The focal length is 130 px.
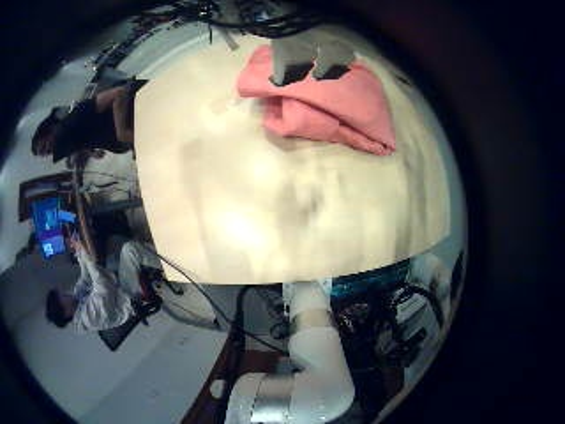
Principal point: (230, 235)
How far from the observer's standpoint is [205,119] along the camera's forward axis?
24.1 cm

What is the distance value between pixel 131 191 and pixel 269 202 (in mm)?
1782

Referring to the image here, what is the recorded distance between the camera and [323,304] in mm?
207

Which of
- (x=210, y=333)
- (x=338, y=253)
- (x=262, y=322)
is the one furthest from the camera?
(x=210, y=333)

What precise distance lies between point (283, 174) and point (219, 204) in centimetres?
14.7

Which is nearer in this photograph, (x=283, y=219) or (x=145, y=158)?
(x=283, y=219)

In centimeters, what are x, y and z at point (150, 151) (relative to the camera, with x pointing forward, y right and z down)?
(31.1, -23.5, -24.9)

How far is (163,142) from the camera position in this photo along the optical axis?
0.290 m

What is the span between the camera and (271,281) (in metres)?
0.301

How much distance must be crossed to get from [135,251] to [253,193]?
0.982 meters

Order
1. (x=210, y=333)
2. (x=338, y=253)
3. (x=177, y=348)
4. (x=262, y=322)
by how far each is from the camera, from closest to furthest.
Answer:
(x=338, y=253) < (x=262, y=322) < (x=177, y=348) < (x=210, y=333)

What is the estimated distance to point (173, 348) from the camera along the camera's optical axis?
1206 mm

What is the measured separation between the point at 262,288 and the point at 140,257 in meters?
0.917

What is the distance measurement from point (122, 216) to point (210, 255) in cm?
185.4

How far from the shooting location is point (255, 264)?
0.301 m

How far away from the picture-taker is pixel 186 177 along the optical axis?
0.975 ft

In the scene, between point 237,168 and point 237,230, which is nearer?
point 237,168

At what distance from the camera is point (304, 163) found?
211mm

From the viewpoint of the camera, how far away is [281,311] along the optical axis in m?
0.379

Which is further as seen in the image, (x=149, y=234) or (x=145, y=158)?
(x=149, y=234)

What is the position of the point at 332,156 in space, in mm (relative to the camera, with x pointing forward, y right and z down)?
(187, 195, -150)

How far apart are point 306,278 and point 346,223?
0.149 metres

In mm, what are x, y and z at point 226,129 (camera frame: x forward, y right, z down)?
(236, -8, -226)
